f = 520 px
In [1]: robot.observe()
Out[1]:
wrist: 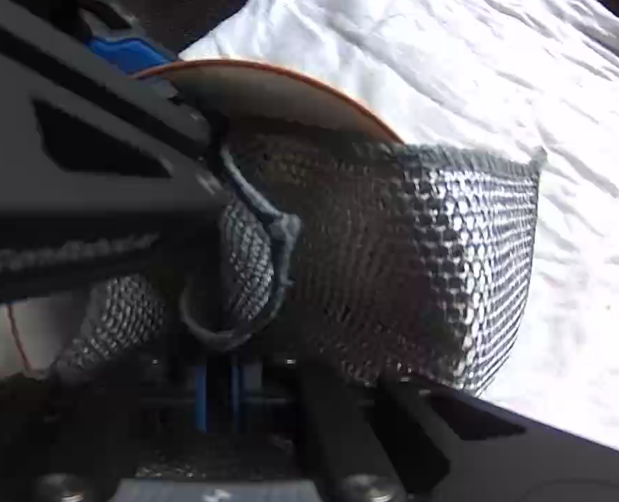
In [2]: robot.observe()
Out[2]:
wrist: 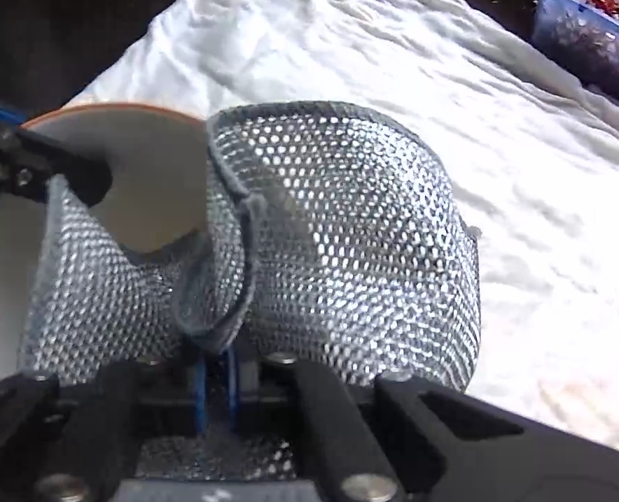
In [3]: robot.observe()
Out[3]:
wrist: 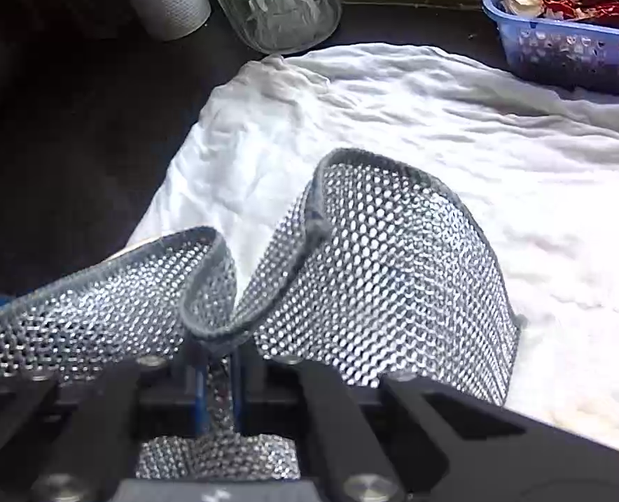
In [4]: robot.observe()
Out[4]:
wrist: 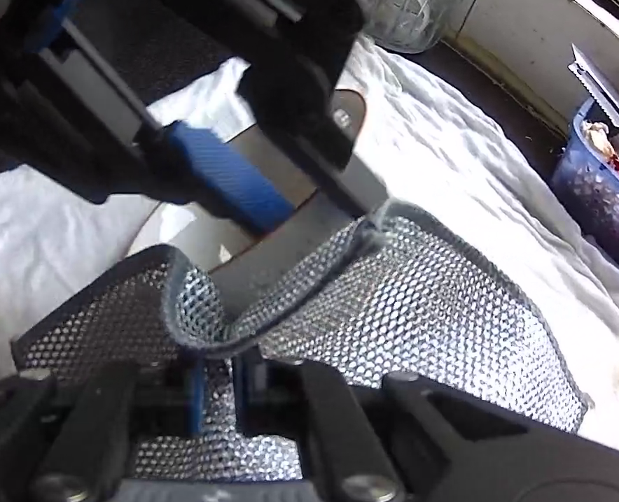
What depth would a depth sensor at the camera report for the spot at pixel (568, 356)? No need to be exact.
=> 10 inches
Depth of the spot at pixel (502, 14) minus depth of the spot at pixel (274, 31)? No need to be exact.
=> 11 inches
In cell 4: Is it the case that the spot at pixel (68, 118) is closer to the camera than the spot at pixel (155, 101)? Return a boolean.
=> true
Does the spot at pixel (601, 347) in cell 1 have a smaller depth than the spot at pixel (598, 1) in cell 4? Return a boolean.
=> true
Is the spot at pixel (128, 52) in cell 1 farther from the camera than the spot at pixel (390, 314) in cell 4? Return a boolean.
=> false
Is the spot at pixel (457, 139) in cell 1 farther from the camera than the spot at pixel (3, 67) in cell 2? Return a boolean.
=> false
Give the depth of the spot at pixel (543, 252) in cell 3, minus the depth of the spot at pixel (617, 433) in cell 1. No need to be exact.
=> 3 inches
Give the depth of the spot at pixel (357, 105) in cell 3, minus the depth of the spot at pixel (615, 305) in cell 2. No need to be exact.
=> 5 inches
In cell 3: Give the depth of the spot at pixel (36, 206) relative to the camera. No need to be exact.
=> 14 inches
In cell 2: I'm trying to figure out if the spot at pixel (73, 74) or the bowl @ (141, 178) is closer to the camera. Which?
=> the bowl @ (141, 178)
